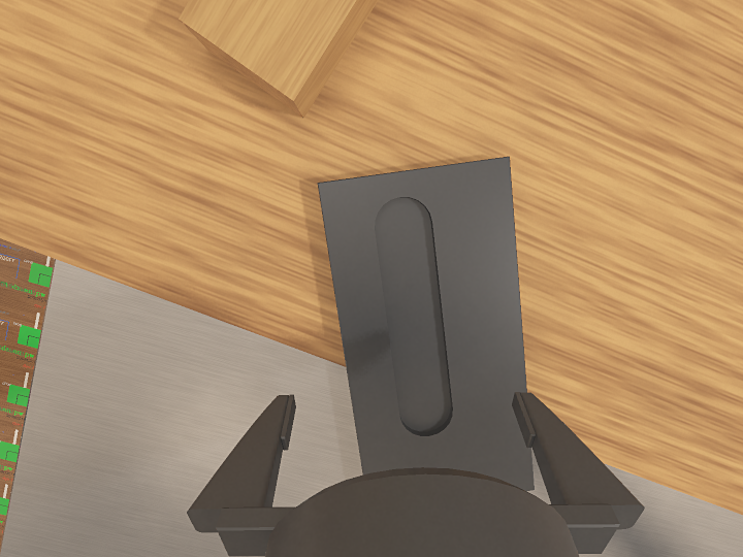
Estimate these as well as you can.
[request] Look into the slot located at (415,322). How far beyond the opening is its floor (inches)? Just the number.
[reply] 0.2
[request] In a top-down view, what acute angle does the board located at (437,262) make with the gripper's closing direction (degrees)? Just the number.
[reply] 83
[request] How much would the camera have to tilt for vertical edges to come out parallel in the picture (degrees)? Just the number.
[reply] 80
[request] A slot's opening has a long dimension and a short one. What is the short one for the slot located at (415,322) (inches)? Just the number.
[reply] 1.1
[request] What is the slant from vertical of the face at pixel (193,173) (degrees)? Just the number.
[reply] 90
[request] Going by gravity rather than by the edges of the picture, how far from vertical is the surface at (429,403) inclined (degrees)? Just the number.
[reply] 90
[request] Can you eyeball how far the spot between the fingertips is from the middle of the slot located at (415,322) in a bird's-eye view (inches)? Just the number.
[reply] 0.7
